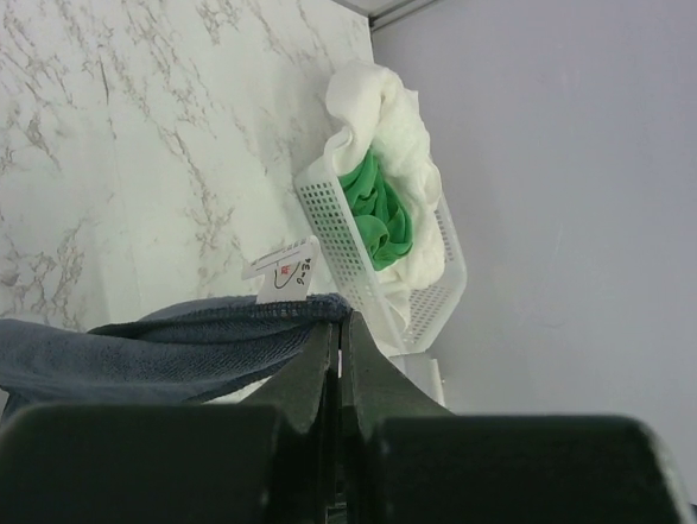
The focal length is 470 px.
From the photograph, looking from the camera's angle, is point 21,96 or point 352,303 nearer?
point 21,96

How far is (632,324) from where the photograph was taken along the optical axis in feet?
2.379

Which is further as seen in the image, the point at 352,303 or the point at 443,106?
the point at 443,106

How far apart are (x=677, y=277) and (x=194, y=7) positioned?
76.2cm

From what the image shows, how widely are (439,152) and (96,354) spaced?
0.773m

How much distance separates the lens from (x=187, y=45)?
55.4 centimetres

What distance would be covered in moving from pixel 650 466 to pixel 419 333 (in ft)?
2.357

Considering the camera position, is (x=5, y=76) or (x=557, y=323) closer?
(x=5, y=76)

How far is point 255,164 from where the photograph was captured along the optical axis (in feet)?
2.039

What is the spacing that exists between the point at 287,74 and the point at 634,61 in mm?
510

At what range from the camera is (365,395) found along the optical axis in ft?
0.272

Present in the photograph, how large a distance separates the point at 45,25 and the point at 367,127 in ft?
1.199

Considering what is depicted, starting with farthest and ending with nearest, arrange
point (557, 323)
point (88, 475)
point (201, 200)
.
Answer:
point (557, 323) > point (201, 200) > point (88, 475)

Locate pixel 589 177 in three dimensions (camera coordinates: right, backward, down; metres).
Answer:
(0.381, -0.735, -0.134)

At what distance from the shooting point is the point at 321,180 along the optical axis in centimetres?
61.5

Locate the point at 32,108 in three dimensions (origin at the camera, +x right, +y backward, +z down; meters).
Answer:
(-0.289, -0.419, -0.140)

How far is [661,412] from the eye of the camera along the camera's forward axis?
28.18 inches

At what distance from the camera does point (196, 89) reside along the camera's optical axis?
1.834ft

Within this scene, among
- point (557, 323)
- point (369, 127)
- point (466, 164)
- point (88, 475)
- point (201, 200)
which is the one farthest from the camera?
point (466, 164)

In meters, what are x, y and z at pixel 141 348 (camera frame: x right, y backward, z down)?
(-0.087, -0.194, 0.036)

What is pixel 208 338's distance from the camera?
0.580 feet

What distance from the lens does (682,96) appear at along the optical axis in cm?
65.2

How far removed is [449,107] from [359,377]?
84.8cm
